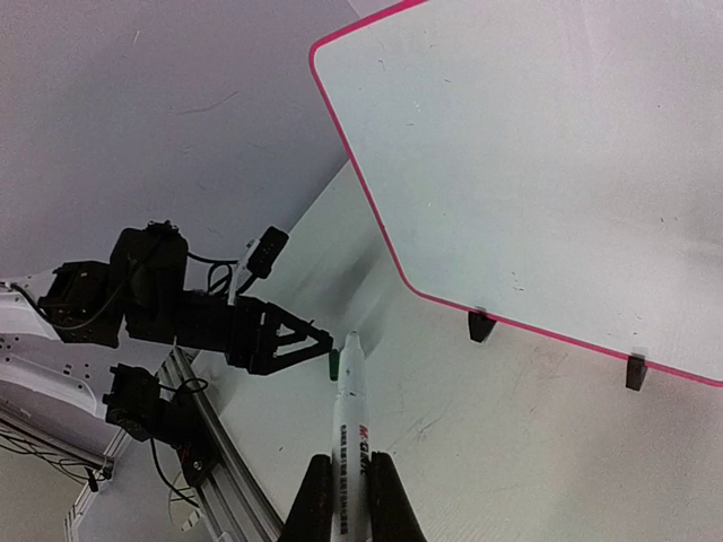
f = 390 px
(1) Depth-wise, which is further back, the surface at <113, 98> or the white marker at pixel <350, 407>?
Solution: surface at <113, 98>
